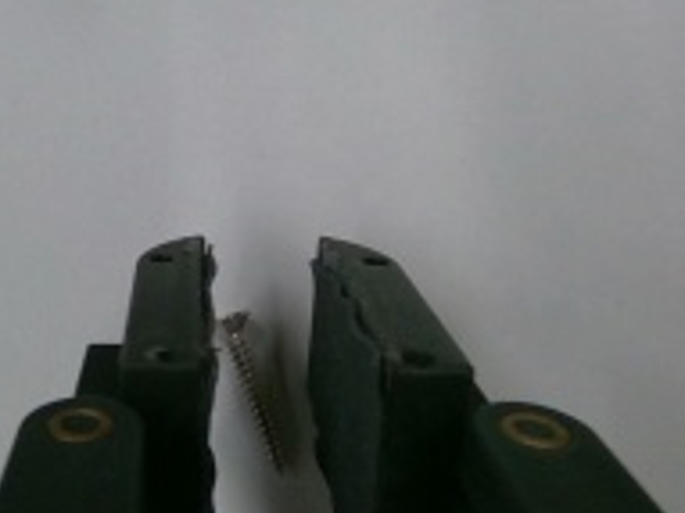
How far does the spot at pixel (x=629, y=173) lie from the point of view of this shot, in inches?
Maybe 5 in.
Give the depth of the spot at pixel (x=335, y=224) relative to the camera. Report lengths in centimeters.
Looks like 13 cm.
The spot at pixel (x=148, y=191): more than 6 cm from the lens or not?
yes
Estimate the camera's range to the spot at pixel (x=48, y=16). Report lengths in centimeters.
Maybe 14 cm.
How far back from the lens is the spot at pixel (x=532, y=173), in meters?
The depth is 0.13 m.
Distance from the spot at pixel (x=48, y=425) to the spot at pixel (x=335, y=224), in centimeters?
I get 7 cm.
